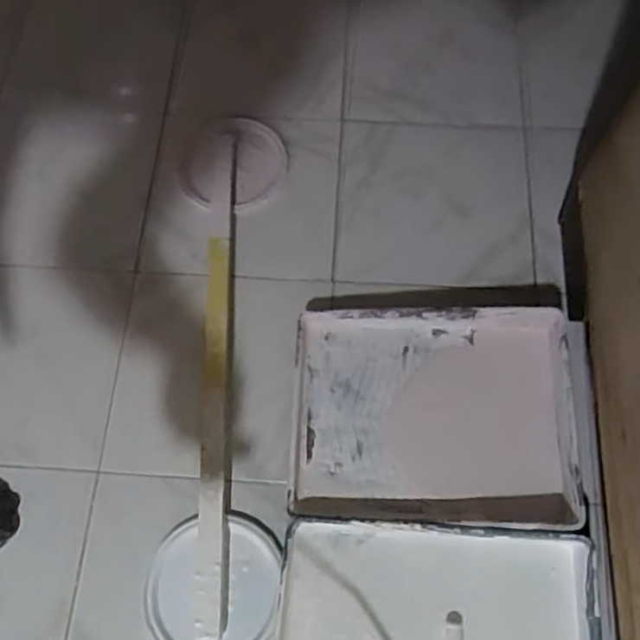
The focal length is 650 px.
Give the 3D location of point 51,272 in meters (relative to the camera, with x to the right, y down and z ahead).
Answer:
(-0.423, -0.076, 1.016)

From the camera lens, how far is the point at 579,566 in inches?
29.31

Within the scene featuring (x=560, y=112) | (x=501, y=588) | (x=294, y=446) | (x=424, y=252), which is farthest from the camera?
(x=560, y=112)

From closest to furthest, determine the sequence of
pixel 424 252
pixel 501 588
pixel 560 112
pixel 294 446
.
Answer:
pixel 501 588 < pixel 294 446 < pixel 424 252 < pixel 560 112

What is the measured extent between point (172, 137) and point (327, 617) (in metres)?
0.807

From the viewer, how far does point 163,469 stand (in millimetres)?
876

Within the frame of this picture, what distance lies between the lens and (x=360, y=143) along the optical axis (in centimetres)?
107.9

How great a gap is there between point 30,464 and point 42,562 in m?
0.133

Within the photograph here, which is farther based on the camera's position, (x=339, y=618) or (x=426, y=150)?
(x=426, y=150)

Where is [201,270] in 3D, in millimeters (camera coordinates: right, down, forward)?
(-179, -76, 981)

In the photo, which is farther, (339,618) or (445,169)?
(445,169)

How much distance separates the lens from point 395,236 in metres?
1.010

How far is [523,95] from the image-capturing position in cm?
110.7

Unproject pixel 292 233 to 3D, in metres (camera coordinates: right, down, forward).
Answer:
(-0.043, -0.137, 1.015)

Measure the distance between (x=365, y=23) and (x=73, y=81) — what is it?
28.44 inches

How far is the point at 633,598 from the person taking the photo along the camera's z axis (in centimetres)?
68.2

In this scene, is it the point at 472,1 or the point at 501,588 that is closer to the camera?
the point at 501,588

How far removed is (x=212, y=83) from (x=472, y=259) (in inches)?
28.93

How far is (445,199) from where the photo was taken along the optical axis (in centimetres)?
103.2

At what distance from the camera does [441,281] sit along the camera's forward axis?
37.96 inches

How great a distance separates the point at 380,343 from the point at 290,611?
1.187 ft

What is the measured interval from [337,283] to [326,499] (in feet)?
1.062

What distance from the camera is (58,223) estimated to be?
105.0 centimetres
